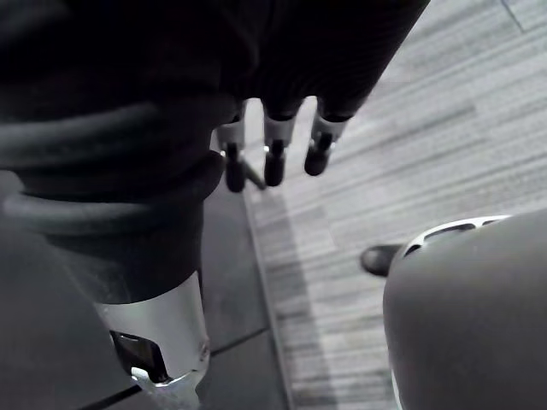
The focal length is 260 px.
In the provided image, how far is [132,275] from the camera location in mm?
66

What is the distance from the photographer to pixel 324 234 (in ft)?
1.962

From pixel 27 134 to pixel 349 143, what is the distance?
0.633 m

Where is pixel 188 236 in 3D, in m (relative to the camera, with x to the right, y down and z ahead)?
(-0.021, 0.005, 0.068)

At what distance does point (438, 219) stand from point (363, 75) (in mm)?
525

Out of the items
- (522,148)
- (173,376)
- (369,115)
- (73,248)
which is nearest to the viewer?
(73,248)

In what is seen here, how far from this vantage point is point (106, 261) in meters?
0.063

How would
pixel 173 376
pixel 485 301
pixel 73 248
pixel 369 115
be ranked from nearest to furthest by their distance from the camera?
pixel 73 248 → pixel 173 376 → pixel 485 301 → pixel 369 115

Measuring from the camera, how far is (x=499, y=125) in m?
0.487

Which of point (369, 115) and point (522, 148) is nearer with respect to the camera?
point (522, 148)

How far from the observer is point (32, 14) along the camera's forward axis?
0.033m

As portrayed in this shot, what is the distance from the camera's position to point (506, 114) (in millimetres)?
485

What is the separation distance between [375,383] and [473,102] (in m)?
0.589

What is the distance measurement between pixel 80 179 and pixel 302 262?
1.921 ft

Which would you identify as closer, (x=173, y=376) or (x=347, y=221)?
(x=173, y=376)

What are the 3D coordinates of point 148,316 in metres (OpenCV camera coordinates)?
(-0.033, 0.028, 0.071)

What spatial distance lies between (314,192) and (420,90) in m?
0.315

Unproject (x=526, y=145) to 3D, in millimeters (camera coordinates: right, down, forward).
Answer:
(472, -129, 462)

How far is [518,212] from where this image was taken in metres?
0.448

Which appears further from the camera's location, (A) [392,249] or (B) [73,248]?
(A) [392,249]

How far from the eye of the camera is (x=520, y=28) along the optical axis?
1.641ft

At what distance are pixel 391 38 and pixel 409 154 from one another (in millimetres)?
557

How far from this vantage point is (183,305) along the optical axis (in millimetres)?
78
